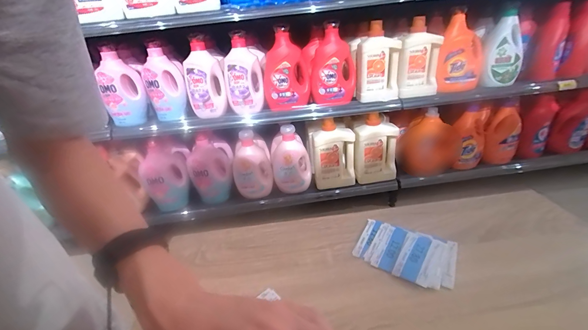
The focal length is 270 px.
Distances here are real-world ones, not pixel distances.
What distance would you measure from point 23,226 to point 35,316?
0.124m

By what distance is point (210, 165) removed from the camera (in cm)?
123.5

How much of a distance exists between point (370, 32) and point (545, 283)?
1.059 meters

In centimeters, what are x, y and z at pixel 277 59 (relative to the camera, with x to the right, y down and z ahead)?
(-6.6, -41.5, 106.9)

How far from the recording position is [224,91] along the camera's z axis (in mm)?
1105

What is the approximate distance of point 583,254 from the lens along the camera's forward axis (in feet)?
1.124

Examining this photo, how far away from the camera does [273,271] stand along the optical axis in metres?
0.360

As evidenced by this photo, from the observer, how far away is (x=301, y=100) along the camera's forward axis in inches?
46.93

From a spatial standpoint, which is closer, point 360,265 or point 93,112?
point 93,112

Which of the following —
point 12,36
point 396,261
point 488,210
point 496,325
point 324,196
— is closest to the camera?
point 12,36

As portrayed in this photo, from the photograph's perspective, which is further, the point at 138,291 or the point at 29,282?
the point at 29,282

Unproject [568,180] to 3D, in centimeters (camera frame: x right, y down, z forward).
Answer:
(160.6, 9.0, 159.7)

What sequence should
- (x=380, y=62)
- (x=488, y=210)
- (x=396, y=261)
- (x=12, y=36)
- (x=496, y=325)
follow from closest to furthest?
(x=12, y=36) < (x=496, y=325) < (x=396, y=261) < (x=488, y=210) < (x=380, y=62)

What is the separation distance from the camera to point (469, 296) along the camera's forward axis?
0.303m

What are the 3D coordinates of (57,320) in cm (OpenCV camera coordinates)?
(-33.7, 22.1, 38.8)

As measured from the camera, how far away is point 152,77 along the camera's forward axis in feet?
3.403

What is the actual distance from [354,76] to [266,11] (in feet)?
1.472

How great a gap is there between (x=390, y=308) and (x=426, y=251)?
0.100 m

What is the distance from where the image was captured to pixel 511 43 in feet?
3.832

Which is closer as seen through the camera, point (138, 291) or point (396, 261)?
point (138, 291)

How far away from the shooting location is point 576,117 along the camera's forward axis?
1.367 meters

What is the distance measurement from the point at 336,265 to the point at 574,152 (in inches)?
74.05

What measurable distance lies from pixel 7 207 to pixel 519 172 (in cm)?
196.7
